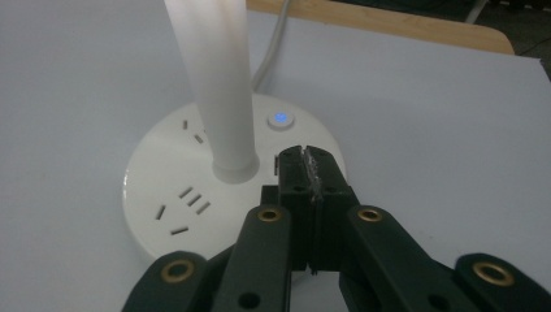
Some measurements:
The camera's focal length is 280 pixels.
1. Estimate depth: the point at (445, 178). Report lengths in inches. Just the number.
7.2
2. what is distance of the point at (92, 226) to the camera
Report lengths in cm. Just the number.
15.7
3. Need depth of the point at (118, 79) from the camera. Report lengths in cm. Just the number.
23.4
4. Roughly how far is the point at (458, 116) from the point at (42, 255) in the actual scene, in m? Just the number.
0.285
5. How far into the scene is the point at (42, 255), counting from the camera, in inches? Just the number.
5.8
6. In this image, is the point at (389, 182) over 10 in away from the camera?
No.
